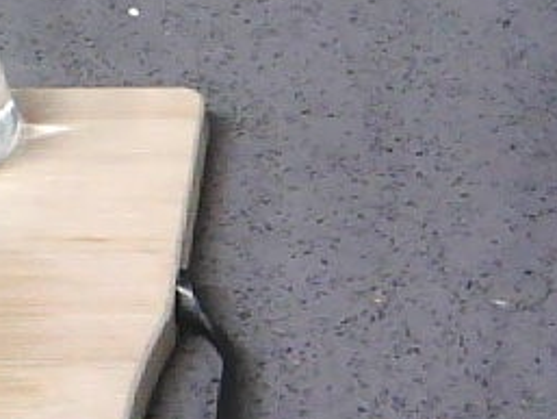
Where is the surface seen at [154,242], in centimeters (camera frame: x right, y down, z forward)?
(-4.0, 1.0, 34.5)

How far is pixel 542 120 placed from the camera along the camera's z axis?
395 millimetres

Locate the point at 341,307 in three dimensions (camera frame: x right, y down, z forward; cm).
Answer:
(2.0, 3.1, 34.6)

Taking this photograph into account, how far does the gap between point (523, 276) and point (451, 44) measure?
0.389 feet

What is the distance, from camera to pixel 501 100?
0.404 meters

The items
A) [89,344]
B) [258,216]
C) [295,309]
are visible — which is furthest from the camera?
[258,216]

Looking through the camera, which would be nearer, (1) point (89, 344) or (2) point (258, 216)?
(1) point (89, 344)

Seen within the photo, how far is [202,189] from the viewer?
383mm

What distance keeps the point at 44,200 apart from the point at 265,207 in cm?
7.5

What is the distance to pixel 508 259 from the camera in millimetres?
354

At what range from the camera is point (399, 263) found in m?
0.356

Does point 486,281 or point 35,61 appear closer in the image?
point 486,281

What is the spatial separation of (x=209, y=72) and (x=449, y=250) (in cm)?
12.9

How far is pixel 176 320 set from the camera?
335 millimetres

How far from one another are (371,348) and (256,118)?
0.112 m

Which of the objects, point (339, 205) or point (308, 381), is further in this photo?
point (339, 205)

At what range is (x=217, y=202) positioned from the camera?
37.9cm

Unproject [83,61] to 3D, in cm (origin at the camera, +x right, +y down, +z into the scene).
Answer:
(-7.9, -6.0, 43.4)

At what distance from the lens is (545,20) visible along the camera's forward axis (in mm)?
433

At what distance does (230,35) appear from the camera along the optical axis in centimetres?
43.9

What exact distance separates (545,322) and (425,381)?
4.4cm

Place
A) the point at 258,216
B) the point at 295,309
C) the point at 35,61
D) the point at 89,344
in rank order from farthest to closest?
the point at 35,61, the point at 258,216, the point at 295,309, the point at 89,344
